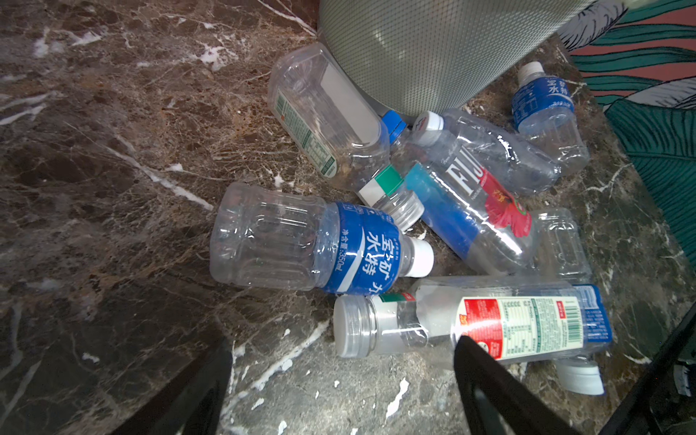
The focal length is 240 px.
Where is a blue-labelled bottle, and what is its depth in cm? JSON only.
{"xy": [293, 242], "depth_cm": 14.9}
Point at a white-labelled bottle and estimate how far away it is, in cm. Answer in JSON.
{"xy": [337, 130], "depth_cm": 19.4}
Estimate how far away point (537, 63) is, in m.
0.36
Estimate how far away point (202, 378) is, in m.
0.07
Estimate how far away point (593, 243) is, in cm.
35.9
